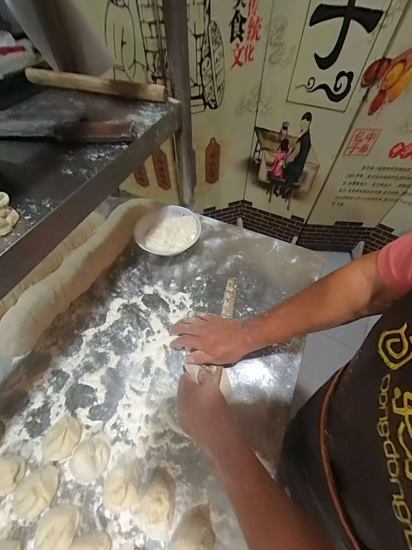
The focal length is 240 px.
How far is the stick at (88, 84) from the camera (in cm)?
41.7
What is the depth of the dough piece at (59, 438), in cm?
39.4
